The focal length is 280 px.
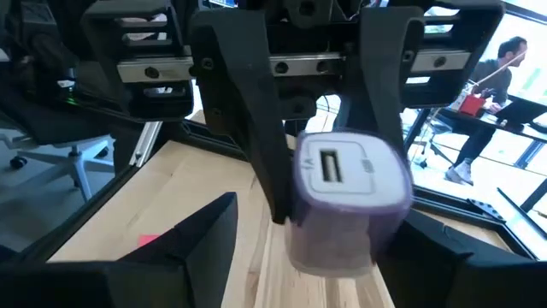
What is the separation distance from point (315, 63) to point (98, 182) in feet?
5.54

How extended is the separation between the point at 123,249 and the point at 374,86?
13.73 inches

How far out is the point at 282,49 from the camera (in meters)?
0.13

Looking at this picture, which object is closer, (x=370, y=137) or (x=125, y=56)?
(x=370, y=137)

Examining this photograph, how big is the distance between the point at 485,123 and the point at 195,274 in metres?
2.75

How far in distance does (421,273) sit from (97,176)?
70.13 inches

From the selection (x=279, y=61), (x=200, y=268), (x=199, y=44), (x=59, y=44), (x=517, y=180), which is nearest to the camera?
(x=200, y=268)

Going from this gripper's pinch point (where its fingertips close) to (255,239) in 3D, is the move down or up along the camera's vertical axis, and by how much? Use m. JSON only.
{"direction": "down", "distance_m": 0.107}

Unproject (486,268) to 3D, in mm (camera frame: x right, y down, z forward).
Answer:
(39, 22, 52)

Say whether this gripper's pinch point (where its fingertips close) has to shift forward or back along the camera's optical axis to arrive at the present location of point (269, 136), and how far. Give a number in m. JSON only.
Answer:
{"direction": "back", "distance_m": 0.020}

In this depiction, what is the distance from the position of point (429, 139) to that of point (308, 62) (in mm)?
3560

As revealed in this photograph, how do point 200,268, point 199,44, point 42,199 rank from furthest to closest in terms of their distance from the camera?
point 42,199 > point 199,44 > point 200,268

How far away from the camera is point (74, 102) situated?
0.55 metres

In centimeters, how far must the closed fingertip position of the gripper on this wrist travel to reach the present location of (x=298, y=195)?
4.2

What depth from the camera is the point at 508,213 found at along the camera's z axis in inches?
109.18

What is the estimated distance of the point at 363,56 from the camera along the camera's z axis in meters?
0.11

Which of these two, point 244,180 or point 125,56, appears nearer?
point 125,56

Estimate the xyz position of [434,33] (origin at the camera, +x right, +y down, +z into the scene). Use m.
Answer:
(0.080, -0.061, 0.141)

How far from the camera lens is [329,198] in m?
0.07

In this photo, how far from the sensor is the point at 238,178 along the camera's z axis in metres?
0.52

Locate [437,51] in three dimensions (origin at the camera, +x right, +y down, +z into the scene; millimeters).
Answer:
(79, -51, 139)

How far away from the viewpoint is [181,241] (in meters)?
0.07

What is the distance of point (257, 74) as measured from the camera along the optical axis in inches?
4.00

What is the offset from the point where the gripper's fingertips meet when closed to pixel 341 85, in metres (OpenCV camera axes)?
(0.021, -0.053, 0.033)

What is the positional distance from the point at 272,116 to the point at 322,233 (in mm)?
41

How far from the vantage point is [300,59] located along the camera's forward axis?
0.13 meters
